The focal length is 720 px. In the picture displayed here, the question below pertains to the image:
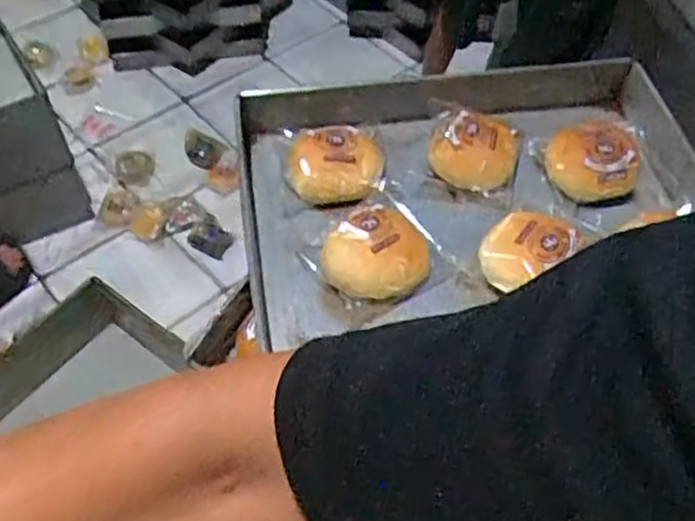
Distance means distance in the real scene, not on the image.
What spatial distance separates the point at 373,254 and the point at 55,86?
1761mm

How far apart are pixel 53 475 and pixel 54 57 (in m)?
2.236

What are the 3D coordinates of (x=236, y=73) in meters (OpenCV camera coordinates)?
(-0.356, -0.601, 2.308)

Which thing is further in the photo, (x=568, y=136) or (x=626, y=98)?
(x=626, y=98)

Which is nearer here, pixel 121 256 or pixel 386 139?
pixel 386 139

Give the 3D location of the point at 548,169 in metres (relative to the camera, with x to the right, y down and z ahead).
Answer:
(0.215, -0.097, 0.770)

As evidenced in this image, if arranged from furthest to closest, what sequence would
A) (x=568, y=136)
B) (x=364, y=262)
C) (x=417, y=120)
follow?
(x=417, y=120)
(x=568, y=136)
(x=364, y=262)

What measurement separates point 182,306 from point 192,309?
29mm

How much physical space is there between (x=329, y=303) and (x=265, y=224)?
0.370ft

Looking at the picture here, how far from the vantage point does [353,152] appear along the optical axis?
745mm

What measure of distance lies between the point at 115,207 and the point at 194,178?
0.811 ft

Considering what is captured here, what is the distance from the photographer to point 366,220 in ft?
2.197

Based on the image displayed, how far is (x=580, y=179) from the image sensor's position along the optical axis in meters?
0.754

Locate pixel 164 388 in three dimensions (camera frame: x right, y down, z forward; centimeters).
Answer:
(-7.5, 5.2, 29.4)

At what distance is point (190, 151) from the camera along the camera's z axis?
1968 millimetres

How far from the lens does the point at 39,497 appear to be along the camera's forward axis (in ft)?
0.974

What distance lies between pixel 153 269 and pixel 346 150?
3.701 ft

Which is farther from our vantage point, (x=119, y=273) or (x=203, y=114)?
(x=203, y=114)

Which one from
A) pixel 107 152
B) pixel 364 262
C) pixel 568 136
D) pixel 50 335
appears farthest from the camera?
pixel 107 152

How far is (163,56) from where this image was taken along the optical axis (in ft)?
7.257

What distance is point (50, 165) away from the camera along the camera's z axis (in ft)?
5.602

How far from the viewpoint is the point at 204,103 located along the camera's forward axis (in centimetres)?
221.9

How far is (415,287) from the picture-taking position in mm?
674
